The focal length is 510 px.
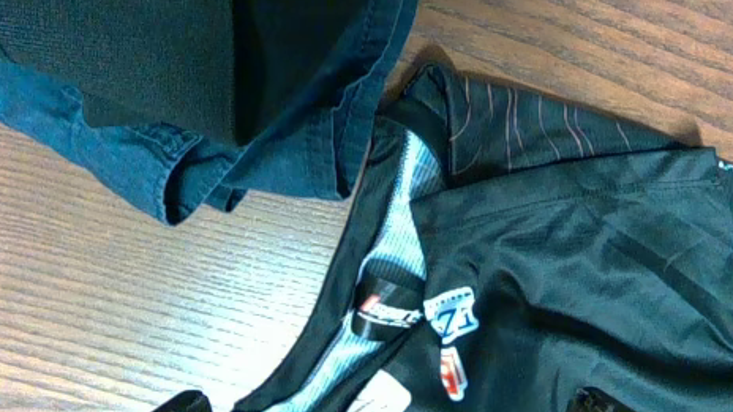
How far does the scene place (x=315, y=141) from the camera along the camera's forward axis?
199 millimetres

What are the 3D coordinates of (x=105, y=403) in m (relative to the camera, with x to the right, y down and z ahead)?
(-0.131, 0.099, 0.257)

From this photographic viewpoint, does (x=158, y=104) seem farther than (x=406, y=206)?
No

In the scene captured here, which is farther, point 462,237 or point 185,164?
point 462,237

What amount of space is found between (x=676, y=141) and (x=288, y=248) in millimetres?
202

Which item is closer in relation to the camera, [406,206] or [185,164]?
[185,164]

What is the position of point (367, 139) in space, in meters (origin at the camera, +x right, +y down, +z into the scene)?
(0.001, -0.029, 0.227)

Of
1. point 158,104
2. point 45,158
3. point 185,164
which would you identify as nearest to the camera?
point 158,104

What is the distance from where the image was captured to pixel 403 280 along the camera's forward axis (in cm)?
25.4

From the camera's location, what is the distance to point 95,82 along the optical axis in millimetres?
145

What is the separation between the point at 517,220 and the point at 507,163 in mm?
29

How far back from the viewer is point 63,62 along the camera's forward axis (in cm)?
14.1

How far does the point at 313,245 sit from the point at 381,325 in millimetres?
53

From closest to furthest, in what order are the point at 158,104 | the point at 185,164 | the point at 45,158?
the point at 158,104, the point at 185,164, the point at 45,158

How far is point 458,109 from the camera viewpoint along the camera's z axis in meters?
0.25

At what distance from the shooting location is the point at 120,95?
0.483 feet

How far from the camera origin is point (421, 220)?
253mm

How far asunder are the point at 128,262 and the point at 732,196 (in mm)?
305

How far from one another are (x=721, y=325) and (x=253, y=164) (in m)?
0.24

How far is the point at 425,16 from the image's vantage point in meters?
0.25

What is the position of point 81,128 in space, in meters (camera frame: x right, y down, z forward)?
(-0.098, -0.027, 0.183)

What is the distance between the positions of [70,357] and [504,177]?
23.2cm

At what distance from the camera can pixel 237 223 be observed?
25.2 cm
